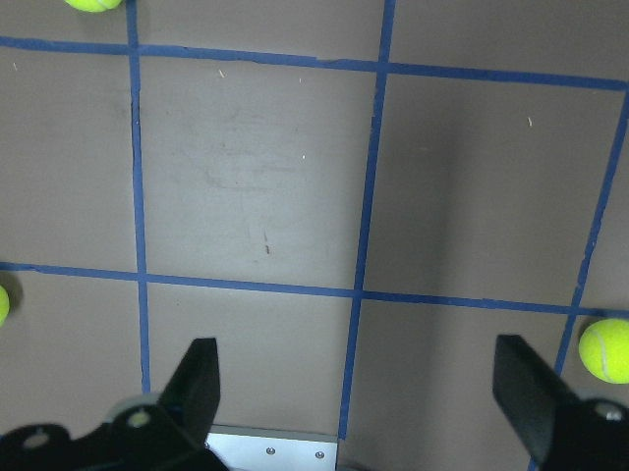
### How far back from the lens is point (142, 105)?
approximately 451 millimetres

### Work out how far point (146, 393) is from the camera's viewpoint.
approximately 550 millimetres

### What's the camera depth reading for point (201, 199)?
approximately 478 millimetres

### Tell me how far into the scene point (369, 318) sits, measured from the camera.
approximately 513 millimetres

